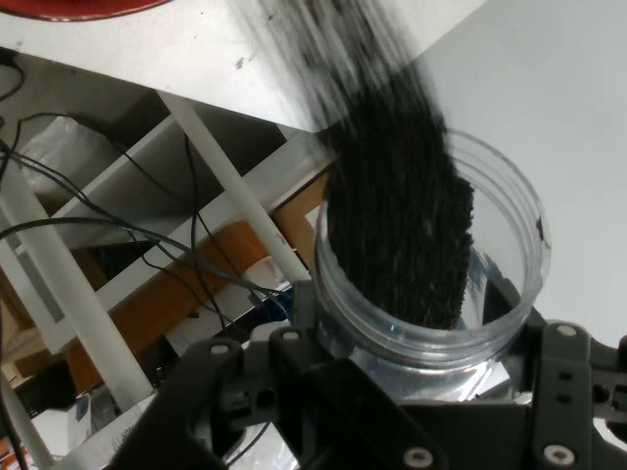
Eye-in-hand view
**Question:** What's the length of the vector from the point at (185, 275) to the point at (222, 387), in cm? Round it.
**Answer:** 107 cm

**Question:** For the log: distance between the point at (188, 339) and the point at (242, 249), in cm? Round it.
**Answer:** 22 cm

**Question:** Need depth of the point at (117, 120) from the camera. (Unit: cm) Round it.
**Answer:** 145 cm

**Question:** whats closer to the camera the point at (222, 387) or the point at (242, 249)
**Answer:** The point at (222, 387)

